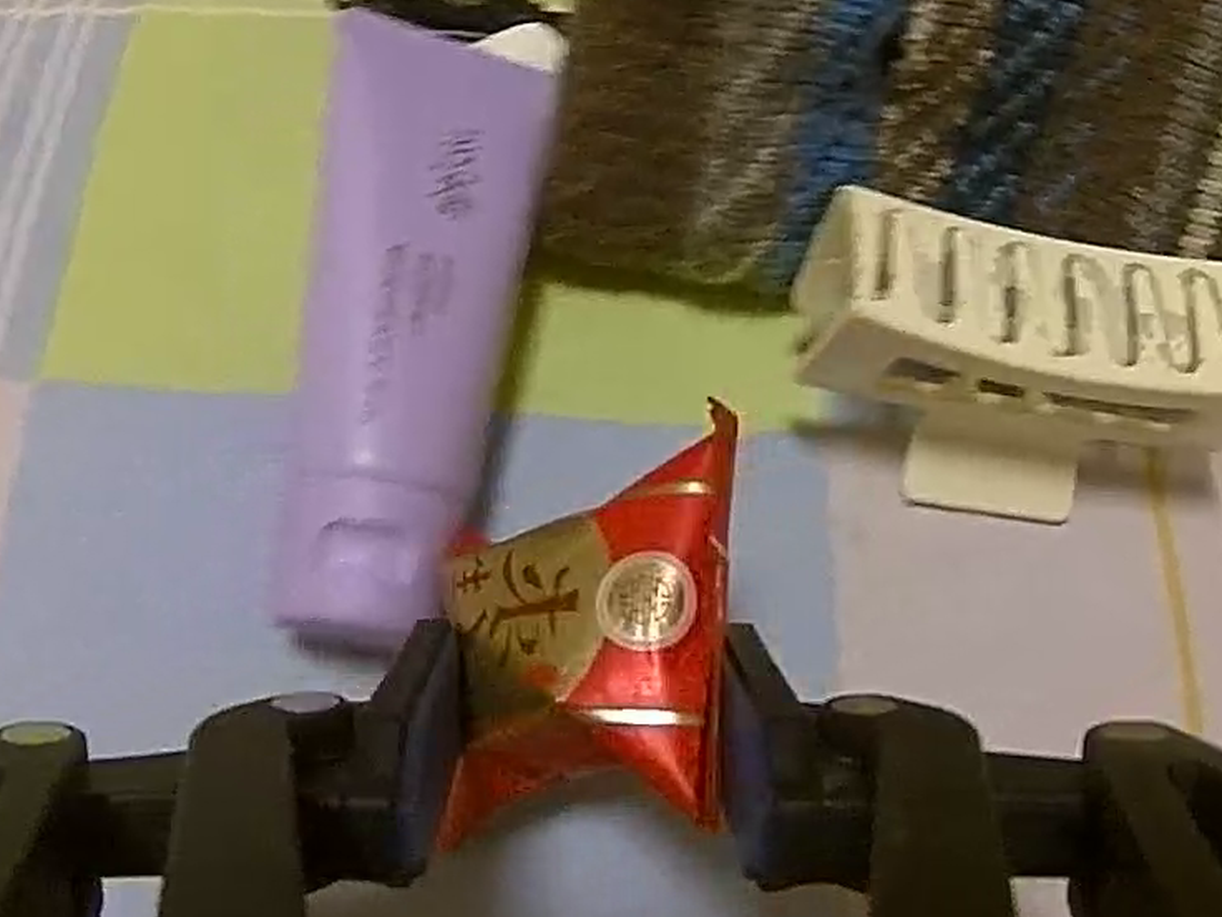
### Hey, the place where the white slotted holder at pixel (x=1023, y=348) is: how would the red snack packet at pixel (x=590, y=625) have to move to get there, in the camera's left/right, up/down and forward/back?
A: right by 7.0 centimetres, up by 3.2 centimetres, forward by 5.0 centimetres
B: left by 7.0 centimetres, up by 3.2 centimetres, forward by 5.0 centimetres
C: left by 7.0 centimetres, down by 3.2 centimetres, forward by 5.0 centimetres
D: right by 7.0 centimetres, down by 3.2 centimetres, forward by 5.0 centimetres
A: right by 7.0 centimetres, up by 3.2 centimetres, forward by 5.0 centimetres

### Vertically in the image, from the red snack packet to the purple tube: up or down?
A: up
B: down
A: up

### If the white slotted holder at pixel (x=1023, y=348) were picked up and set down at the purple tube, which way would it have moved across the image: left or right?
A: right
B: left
B: left

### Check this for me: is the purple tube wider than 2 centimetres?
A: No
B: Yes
B: Yes

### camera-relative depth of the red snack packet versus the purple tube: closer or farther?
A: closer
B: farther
A: closer

